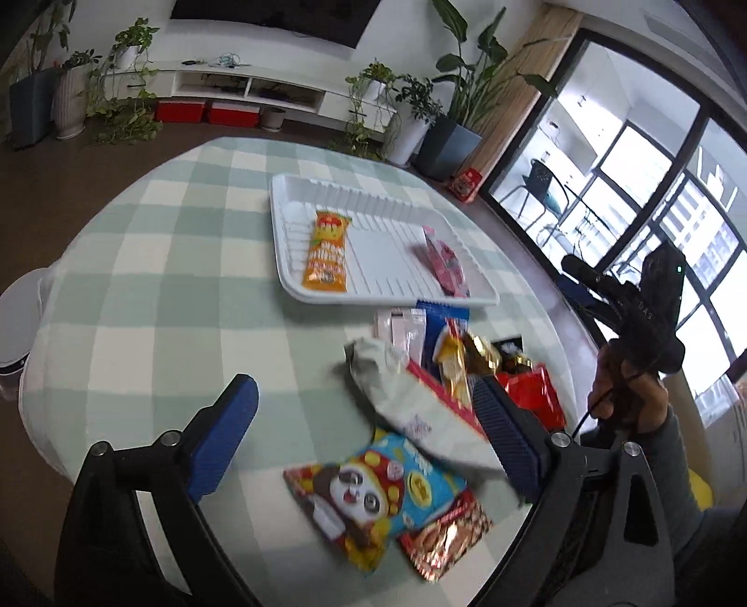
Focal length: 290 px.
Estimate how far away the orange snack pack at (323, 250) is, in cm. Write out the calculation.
Actual size ≈ 3.6 cm
Edge pixels: (309, 249), (344, 252)
Apparent size = √((344 − 309)² + (252 − 249)²) = 35 px
Depth = focal length × actual size ÷ apparent size = 290 × 3.6 ÷ 35 = 29.8 cm
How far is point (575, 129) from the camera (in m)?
2.224
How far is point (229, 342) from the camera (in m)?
0.205
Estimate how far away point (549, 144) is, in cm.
227.6
